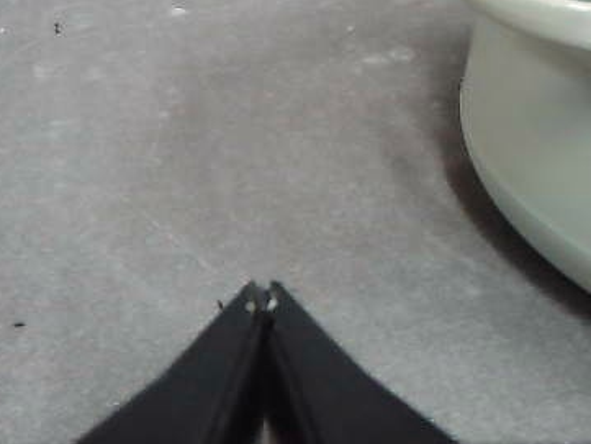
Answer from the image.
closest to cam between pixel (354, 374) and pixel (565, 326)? pixel (354, 374)
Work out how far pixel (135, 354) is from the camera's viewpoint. 25.9 cm
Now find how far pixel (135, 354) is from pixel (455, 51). 27.0 cm
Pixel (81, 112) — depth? 37.5 cm
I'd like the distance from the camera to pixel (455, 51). 43.1 cm
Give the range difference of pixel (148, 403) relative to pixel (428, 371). -16.7 cm
